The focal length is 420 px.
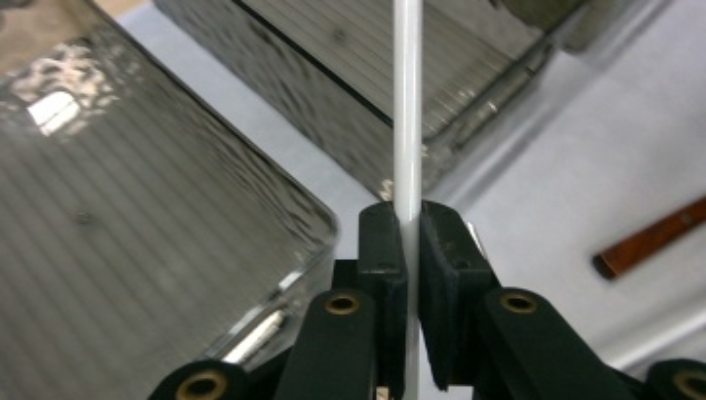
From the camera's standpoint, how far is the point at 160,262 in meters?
0.231

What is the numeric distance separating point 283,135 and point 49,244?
143 millimetres

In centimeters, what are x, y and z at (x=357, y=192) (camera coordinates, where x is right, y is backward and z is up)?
(0.3, -25.3, 0.5)

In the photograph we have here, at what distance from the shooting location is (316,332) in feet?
0.205

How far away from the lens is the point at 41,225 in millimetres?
241

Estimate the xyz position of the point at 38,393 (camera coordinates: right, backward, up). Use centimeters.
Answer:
(-14.9, -20.3, -9.1)

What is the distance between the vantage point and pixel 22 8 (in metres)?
0.270

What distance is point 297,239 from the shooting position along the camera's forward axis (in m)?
0.236

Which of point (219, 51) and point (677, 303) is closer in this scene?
point (677, 303)

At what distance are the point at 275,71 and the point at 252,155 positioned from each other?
0.253 ft

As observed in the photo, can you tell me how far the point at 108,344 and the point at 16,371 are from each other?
0.042m

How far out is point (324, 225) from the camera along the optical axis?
0.548ft

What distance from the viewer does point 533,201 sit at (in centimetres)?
25.0

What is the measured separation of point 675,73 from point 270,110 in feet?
0.951

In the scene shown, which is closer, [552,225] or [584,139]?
[552,225]

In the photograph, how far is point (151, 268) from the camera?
0.230 metres

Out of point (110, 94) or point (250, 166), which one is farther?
point (110, 94)

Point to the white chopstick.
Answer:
(406, 110)
